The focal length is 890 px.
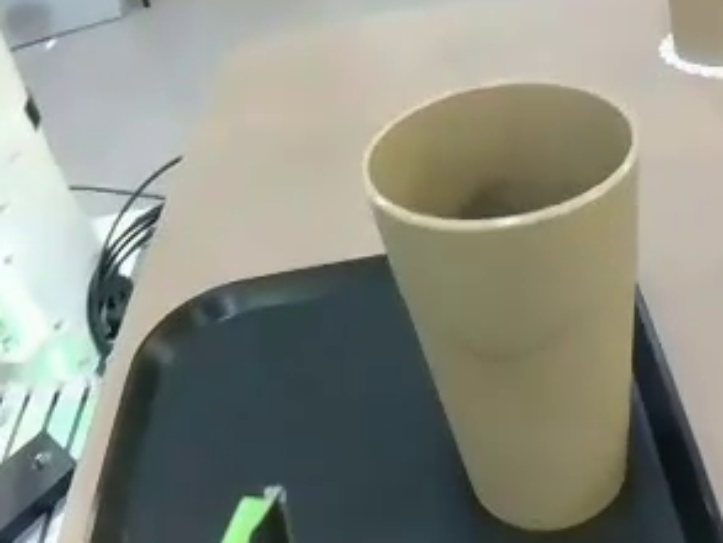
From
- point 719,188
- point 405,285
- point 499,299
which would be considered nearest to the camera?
point 499,299

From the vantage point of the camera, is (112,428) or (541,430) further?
(112,428)

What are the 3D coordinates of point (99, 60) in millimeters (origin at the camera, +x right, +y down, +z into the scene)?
(-1105, -868, 3522)

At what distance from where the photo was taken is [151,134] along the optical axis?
9.253 feet

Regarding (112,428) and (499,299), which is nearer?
(499,299)

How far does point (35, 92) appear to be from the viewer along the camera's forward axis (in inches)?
135.84

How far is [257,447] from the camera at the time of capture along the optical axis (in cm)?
41.0

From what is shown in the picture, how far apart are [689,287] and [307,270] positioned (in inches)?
8.12

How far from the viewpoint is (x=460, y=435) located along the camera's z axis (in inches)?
12.55

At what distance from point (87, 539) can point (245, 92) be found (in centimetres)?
45.3

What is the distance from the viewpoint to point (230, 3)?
368.6 centimetres

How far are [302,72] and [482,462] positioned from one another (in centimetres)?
49.6

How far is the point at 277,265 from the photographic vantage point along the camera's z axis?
1.735 feet

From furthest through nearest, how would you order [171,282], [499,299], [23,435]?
1. [23,435]
2. [171,282]
3. [499,299]

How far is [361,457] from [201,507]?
3.03 inches

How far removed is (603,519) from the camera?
13.06 inches

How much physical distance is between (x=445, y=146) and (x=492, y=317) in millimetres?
72

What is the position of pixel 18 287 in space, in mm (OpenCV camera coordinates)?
(-293, 13, 717)

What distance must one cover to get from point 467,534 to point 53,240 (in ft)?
1.687

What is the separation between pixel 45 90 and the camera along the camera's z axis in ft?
11.331

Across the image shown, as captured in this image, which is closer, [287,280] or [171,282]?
[287,280]

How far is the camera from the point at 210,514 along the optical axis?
0.384 m

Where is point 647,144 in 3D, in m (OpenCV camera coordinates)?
(0.181, -0.082, 0.539)
